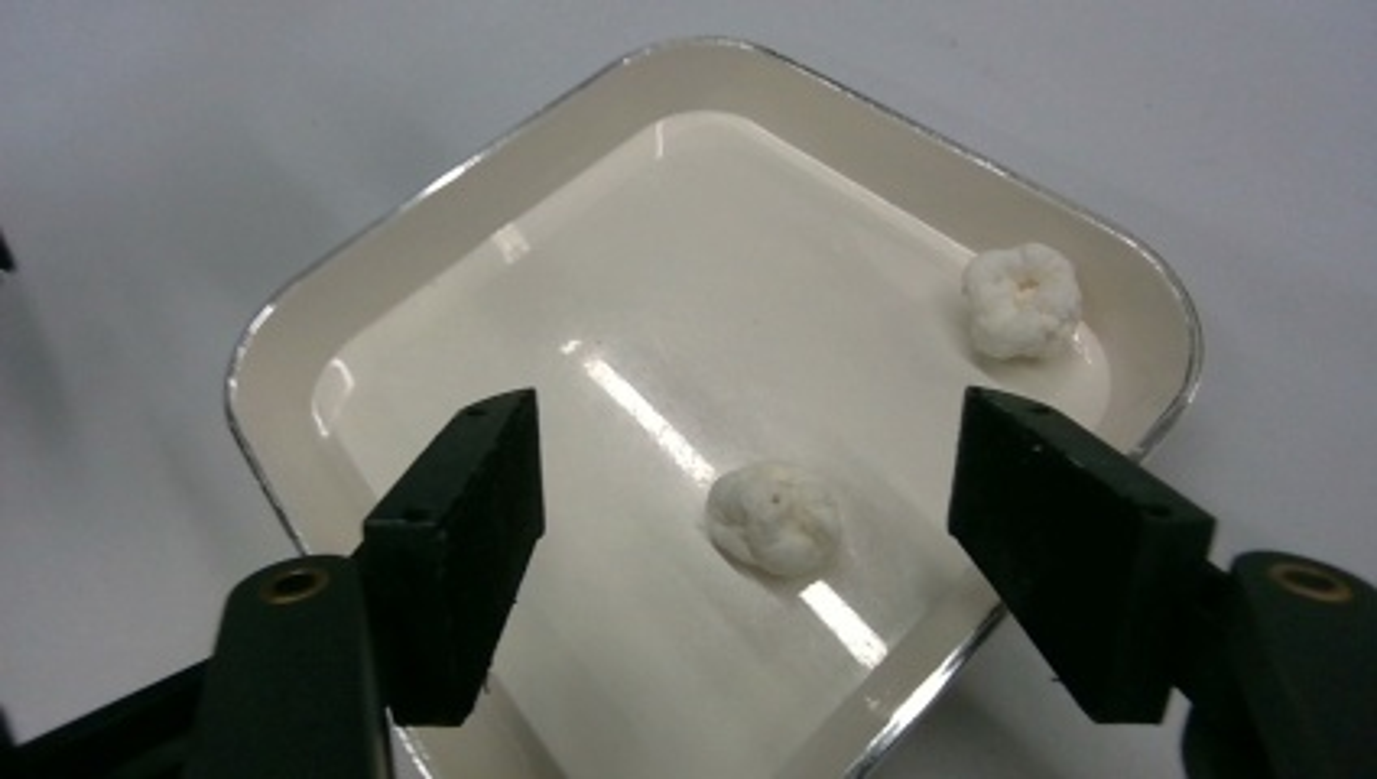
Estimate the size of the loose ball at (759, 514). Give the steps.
Actual size ~ 2.4 cm
Endpoints: (710, 498), (840, 541)
Apparent size = sqrt((840 - 710)**2 + (541 - 498)**2) = 137 px
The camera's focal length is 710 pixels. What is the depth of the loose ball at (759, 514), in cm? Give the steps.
Depth = focal length * actual size / apparent size = 710 * 2.4 / 137 = 12.4 cm
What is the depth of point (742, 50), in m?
0.177
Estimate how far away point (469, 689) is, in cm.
6.9
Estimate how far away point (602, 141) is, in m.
0.188
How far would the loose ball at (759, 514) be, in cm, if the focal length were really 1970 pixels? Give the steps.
Depth = focal length * actual size / apparent size = 1970 * 2.4 / 137 = 34.5 cm
